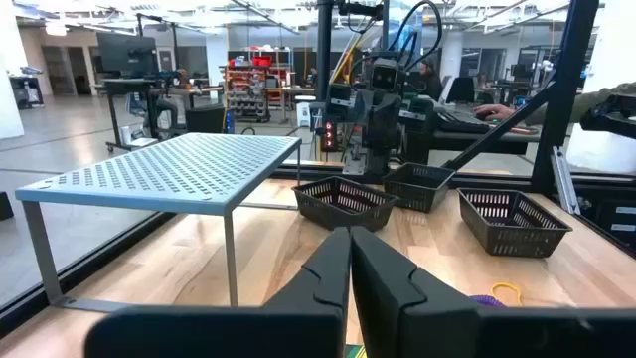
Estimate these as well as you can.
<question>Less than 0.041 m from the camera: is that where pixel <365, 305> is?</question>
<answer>no</answer>
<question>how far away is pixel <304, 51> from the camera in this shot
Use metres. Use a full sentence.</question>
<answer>In camera coordinates, pixel <304, 51> has a depth of 3.89 m.</answer>
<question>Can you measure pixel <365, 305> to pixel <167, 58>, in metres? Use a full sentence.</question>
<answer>Pixel <365, 305> and pixel <167, 58> are 4.70 m apart.</answer>
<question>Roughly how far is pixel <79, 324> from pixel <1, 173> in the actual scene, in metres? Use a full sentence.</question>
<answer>In the real scene, pixel <79, 324> and pixel <1, 173> are separated by 3.56 m, point to point.</answer>
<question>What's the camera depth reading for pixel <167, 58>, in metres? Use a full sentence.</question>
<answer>The image puts pixel <167, 58> at a depth of 4.04 m.</answer>
